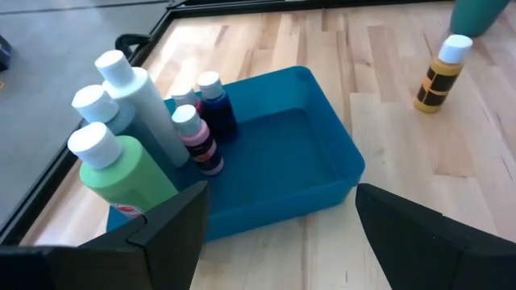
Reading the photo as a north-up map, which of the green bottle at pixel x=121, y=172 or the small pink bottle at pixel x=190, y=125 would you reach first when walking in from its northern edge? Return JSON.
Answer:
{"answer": "the small pink bottle"}
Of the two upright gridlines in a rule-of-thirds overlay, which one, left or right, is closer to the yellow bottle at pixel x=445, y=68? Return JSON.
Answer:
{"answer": "right"}
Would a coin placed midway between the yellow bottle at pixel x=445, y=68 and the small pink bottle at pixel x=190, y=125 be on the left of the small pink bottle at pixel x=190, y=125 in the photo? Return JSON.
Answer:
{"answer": "no"}
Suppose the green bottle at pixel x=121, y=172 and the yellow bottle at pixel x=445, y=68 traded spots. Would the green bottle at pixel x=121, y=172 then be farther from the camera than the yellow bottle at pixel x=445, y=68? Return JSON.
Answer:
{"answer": "yes"}
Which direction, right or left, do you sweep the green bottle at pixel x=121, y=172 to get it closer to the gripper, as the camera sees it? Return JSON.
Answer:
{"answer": "right"}
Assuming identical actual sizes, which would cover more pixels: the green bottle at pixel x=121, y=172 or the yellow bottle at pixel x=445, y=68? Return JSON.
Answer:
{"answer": "the green bottle"}
